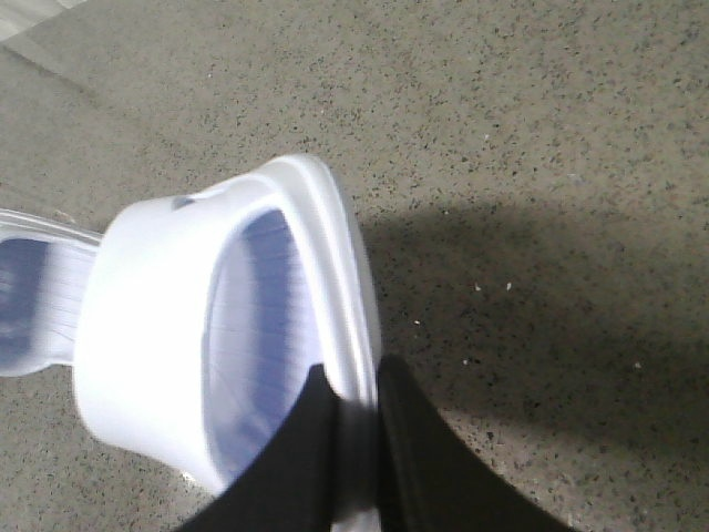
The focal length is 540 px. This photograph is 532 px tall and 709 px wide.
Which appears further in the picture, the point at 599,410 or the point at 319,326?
the point at 599,410

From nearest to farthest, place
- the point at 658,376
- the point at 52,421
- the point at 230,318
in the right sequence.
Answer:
the point at 230,318
the point at 658,376
the point at 52,421

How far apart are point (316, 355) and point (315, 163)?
51mm

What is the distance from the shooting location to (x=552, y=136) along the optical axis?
0.279 m

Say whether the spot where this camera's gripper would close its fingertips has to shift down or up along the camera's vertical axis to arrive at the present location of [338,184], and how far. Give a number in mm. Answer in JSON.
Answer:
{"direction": "up", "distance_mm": 47}

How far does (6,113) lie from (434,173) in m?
0.660

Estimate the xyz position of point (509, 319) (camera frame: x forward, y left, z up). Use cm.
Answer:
(26.0, -7.2, -3.1)

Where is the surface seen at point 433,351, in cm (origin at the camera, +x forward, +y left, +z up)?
(27.6, -3.8, -4.9)

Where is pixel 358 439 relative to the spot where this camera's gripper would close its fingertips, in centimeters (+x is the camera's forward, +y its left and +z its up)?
(-1.8, 0.1, -0.2)

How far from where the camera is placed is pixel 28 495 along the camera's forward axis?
0.424 meters

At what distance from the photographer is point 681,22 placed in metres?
0.262

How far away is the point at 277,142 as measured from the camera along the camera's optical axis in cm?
39.8

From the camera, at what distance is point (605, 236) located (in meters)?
0.249

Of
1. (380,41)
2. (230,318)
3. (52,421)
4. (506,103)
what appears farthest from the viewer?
(52,421)

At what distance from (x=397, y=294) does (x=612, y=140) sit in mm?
131

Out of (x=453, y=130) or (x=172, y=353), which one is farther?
(x=453, y=130)

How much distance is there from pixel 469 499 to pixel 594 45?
0.278 metres

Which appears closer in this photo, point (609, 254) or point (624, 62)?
point (609, 254)

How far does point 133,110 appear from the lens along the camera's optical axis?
1.738ft

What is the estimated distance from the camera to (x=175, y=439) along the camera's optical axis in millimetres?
132

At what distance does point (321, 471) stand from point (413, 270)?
0.748 ft

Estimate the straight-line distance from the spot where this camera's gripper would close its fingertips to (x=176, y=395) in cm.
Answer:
4.5

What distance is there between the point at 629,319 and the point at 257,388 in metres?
0.165

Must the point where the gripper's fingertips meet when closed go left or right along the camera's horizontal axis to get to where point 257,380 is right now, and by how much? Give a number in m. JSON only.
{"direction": "left", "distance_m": 0.029}

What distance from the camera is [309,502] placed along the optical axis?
0.218 feet

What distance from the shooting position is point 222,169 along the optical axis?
0.423 m

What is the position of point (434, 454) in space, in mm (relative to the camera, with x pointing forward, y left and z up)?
(77, -11, -28)
